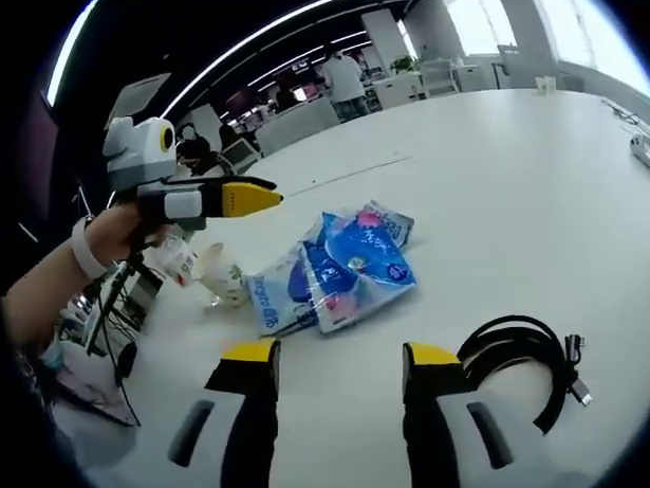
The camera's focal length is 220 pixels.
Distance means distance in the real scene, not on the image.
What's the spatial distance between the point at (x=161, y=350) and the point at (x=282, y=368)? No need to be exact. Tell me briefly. Best guess: 32 cm.
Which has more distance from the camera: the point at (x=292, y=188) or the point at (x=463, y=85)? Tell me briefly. The point at (x=463, y=85) is farther.
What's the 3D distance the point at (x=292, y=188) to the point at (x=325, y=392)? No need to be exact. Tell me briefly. My estimate is 47 cm.
